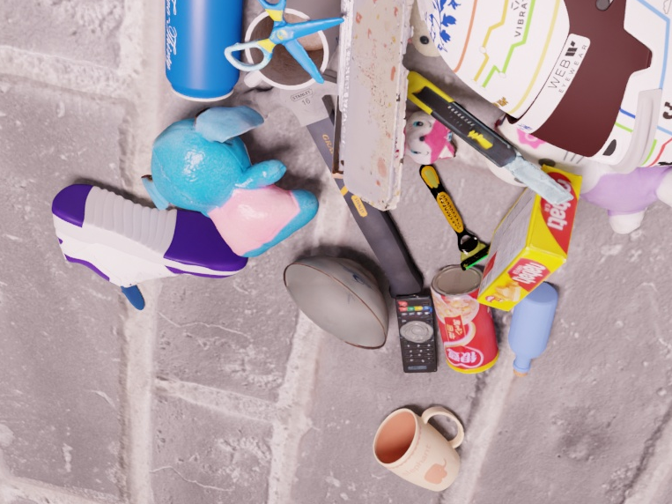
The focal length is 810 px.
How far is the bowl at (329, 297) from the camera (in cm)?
99.1
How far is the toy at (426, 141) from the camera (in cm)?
87.2
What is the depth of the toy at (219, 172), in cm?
92.6
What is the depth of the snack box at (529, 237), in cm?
84.5
